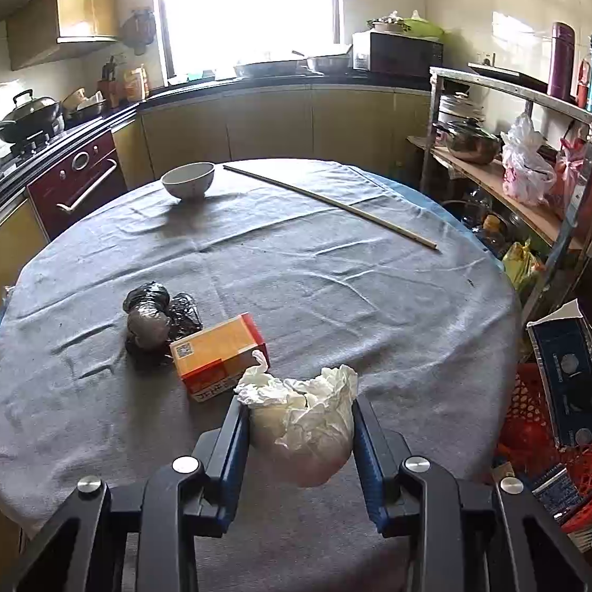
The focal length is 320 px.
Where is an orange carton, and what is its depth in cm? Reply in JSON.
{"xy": [211, 360], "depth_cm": 27.4}
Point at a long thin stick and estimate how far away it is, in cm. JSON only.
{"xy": [354, 210], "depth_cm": 53.9}
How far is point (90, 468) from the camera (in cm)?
24.4
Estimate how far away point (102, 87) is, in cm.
131.6
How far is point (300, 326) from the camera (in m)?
0.362
